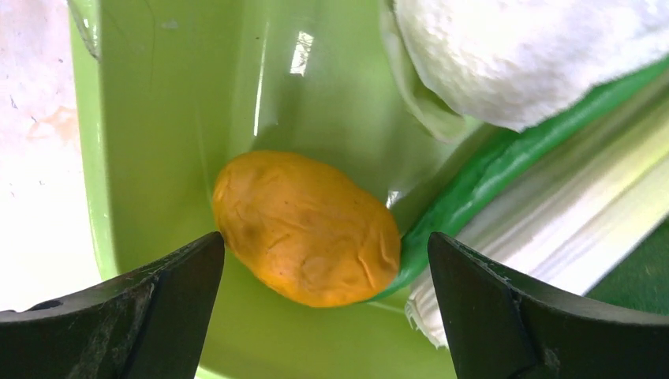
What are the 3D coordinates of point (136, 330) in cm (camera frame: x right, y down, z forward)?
(-4.8, 3.3, 8.1)

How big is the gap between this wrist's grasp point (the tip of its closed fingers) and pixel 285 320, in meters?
0.054

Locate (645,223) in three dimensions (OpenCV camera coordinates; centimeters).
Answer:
(12.1, 1.2, 13.2)

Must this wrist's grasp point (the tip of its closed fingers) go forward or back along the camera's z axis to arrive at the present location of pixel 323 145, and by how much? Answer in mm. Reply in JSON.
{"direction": "forward", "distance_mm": 32}

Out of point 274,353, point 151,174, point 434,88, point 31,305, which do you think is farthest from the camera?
point 31,305

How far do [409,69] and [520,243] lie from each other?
91 millimetres

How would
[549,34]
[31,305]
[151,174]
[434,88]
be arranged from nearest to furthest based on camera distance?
[549,34] < [434,88] < [151,174] < [31,305]

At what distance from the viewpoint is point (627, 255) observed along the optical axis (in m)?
0.136

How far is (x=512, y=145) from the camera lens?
0.492 ft

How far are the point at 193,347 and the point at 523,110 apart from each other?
0.131 meters

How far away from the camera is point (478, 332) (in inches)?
3.89

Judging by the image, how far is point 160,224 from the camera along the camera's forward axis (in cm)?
13.8

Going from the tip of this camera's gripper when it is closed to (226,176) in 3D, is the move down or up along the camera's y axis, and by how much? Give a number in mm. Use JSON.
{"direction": "up", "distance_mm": 27}

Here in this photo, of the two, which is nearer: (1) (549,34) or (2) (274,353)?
(1) (549,34)

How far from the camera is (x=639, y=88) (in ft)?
0.426

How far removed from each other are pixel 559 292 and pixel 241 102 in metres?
0.152

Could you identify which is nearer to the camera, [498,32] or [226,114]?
[498,32]

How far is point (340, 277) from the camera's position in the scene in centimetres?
14.0

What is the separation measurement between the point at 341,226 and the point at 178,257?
62mm

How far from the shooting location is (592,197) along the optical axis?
13.5cm

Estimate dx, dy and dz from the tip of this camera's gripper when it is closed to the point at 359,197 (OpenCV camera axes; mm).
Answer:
(15, -18, 2)

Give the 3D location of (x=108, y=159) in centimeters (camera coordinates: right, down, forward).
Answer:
(-7.1, -1.0, 10.6)

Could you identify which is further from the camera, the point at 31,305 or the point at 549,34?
the point at 31,305

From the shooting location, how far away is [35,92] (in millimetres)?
180

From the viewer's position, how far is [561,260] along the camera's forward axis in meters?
0.141

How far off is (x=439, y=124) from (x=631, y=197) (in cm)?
8.7

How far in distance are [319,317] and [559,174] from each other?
0.135m
